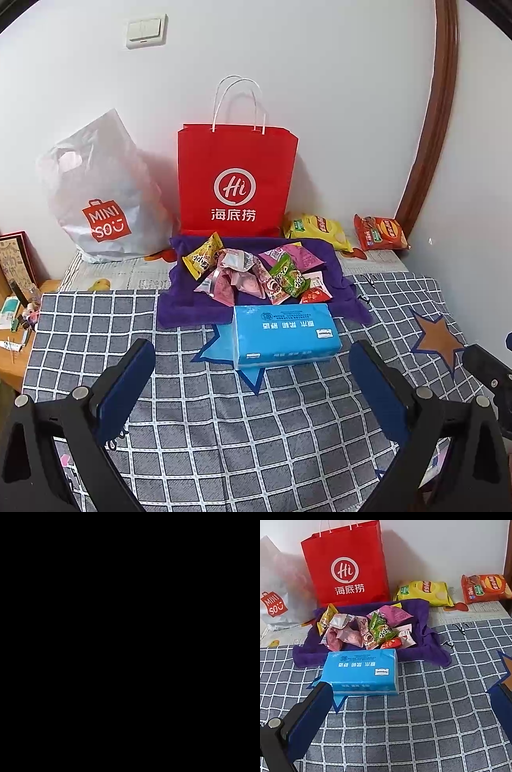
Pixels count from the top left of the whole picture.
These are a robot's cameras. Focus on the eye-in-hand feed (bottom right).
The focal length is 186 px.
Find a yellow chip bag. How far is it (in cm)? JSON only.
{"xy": [423, 591], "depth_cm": 59.7}
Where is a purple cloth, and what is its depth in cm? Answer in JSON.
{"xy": [423, 613], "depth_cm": 51.0}
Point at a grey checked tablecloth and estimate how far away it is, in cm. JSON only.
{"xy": [438, 727], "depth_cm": 30.7}
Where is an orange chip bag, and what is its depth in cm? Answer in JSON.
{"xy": [487, 588], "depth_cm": 60.5}
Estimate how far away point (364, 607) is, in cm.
57.0
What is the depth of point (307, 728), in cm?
7.4
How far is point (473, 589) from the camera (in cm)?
60.5
